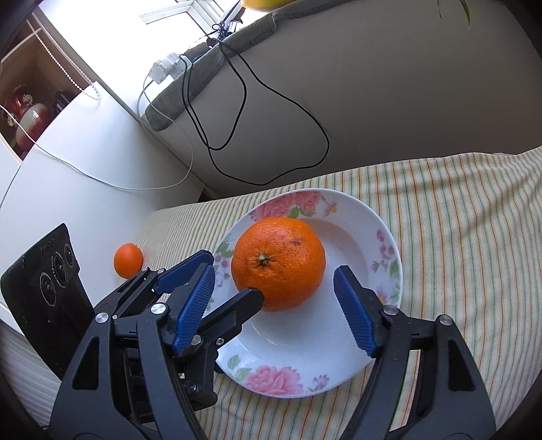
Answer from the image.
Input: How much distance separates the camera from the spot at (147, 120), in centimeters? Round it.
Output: Its depth is about 44 centimeters.
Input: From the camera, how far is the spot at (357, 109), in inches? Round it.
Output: The camera is 13 inches from the spot at (357, 109).
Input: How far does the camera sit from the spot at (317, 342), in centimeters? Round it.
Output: I'd say 13 centimeters.
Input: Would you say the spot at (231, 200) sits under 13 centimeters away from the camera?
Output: no
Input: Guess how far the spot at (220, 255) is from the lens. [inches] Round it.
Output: Somewhere near 8 inches.
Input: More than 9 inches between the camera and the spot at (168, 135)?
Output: yes
